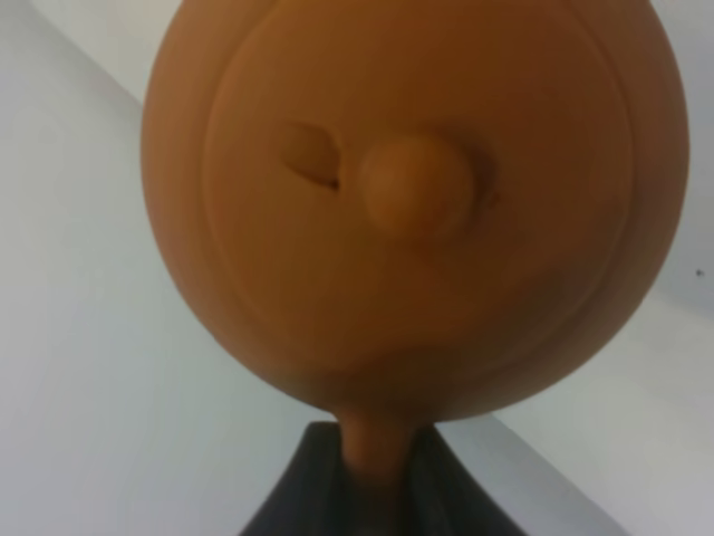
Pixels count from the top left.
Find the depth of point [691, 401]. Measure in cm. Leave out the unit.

25.4

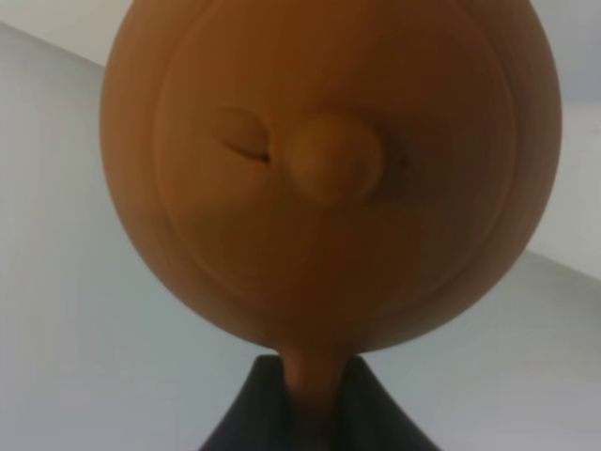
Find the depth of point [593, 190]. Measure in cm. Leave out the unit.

26.9

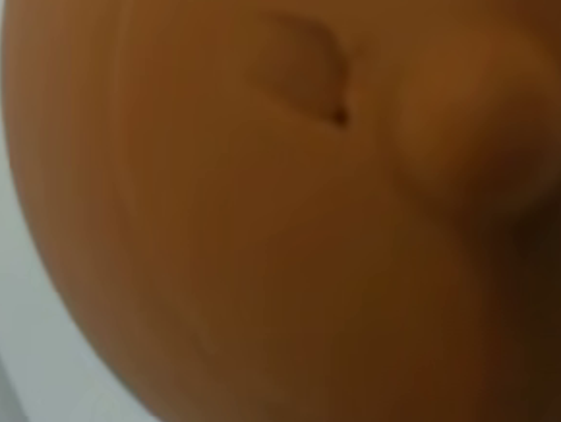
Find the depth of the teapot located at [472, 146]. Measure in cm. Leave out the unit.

8.3

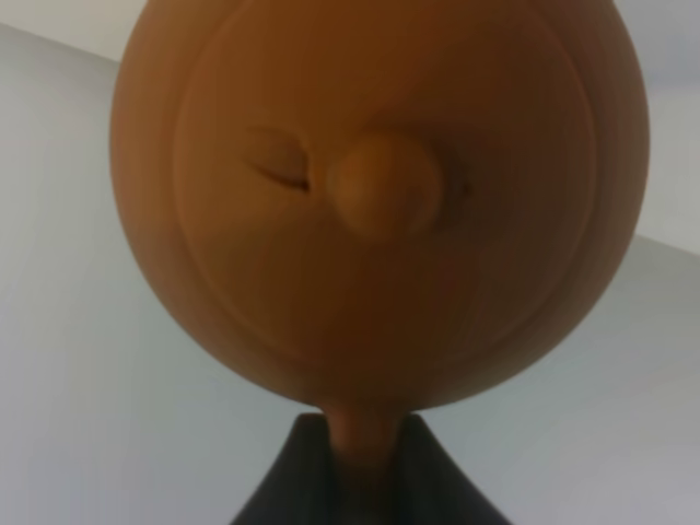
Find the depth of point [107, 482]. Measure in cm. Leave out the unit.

28.1

